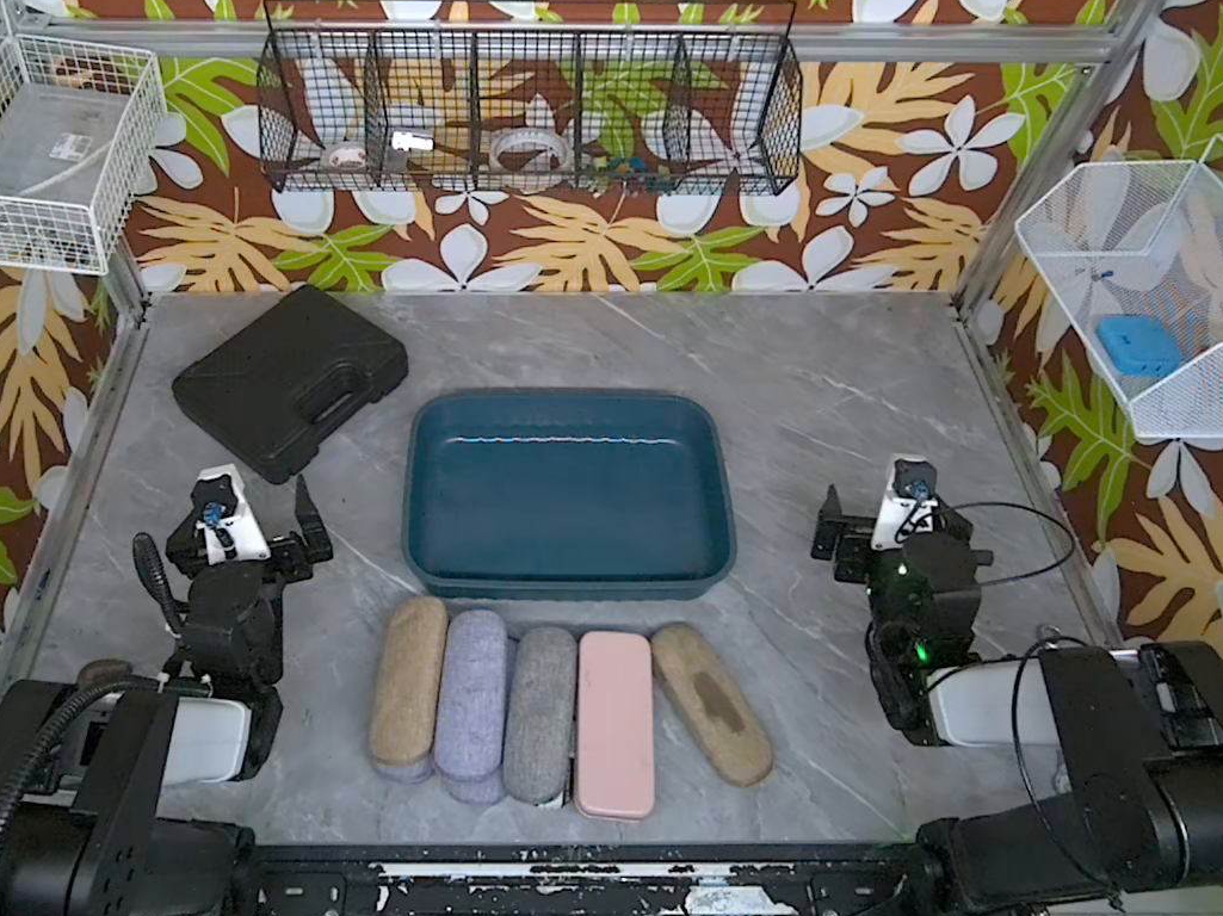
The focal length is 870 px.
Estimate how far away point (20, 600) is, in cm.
99.5
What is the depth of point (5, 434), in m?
0.965
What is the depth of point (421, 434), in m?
1.009
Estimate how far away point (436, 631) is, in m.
0.855
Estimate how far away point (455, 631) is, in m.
0.859
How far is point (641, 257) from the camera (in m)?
1.219
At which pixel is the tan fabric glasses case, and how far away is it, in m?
(412, 657), 0.838 m
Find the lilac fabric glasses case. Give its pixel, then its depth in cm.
(469, 723), 79.8 cm
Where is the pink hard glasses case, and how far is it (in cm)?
(616, 667), 83.5 cm
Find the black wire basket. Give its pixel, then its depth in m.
(376, 93), 0.978 m
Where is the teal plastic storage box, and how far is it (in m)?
(630, 502), 1.023 m
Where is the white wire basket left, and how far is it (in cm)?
(28, 149), 86.6 cm
